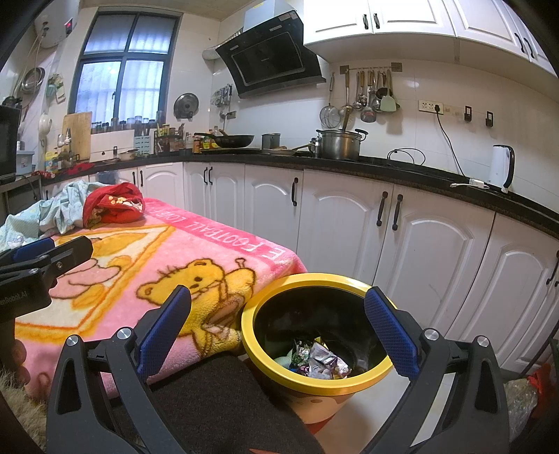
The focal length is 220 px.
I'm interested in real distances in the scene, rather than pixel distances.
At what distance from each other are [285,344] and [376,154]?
1.158m

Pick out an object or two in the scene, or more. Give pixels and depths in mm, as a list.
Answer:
- yellow-rimmed trash bin (316, 382): 203 mm
- dark cushion (217, 398): 176 mm

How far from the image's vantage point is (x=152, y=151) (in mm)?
1845

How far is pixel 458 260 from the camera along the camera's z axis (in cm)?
52.9

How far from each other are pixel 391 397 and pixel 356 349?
0.519 ft

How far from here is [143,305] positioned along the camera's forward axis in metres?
0.241

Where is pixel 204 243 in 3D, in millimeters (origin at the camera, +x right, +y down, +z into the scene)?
(-161, 32, 452)

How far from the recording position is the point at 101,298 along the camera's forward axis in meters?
0.232

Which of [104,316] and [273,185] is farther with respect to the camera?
[273,185]

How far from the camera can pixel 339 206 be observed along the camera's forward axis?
81.9cm

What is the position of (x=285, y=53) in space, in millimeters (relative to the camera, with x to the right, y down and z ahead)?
(54, -1254, 1147)

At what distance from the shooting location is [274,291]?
0.399 meters

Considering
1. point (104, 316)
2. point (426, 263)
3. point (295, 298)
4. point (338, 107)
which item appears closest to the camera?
point (104, 316)

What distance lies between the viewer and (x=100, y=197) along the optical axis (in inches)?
18.44

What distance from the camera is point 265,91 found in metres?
1.531

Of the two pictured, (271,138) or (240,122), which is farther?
(240,122)

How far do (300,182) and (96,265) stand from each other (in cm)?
81.3

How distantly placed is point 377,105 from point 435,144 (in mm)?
409
